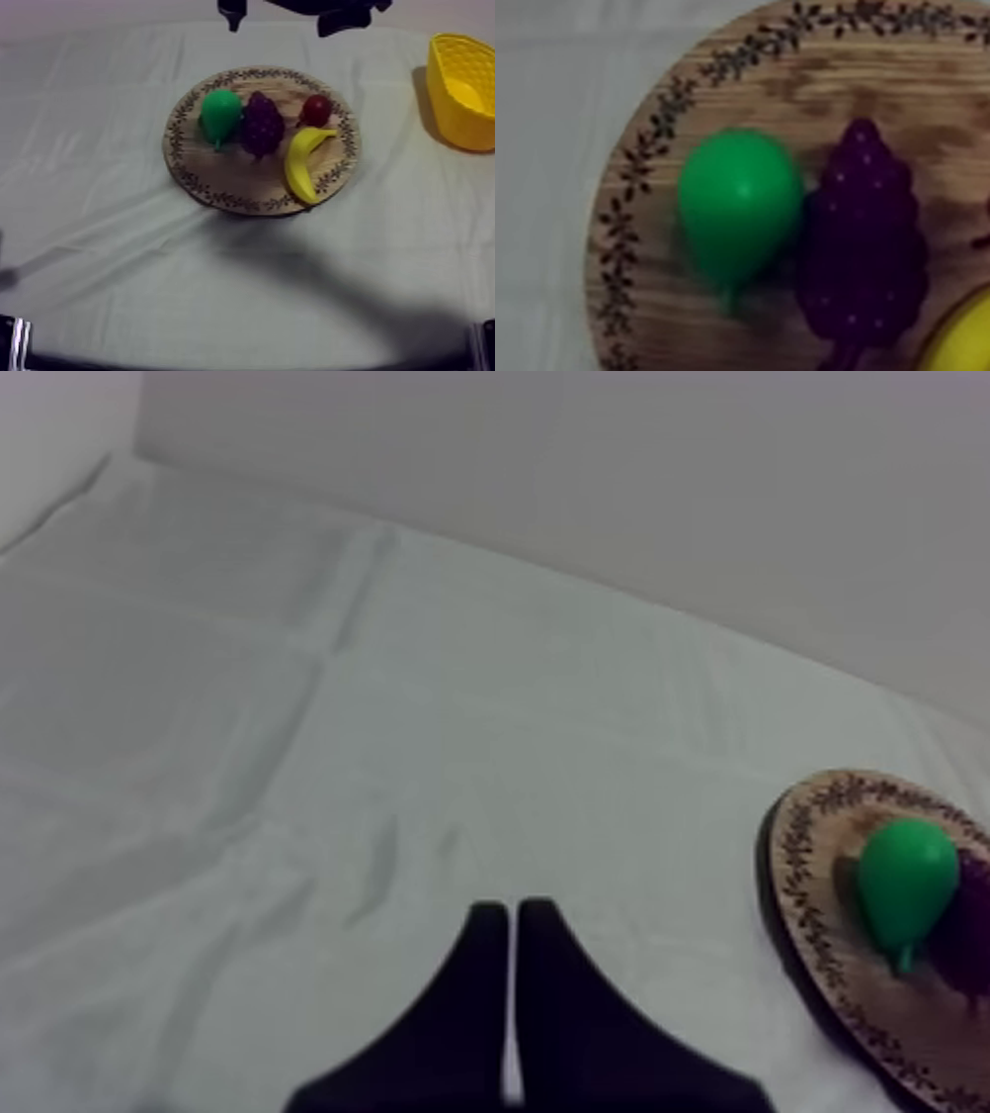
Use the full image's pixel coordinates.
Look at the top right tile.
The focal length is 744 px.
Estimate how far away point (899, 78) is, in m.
0.387
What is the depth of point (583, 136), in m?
0.416
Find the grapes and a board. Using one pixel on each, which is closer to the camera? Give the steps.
Grapes: at (861, 255), depth ≈ 33.7 cm
Board: at (914, 23), depth ≈ 38.4 cm
Compare the depths: 33.7 < 38.4
Closer to the camera: grapes
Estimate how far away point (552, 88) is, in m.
0.423
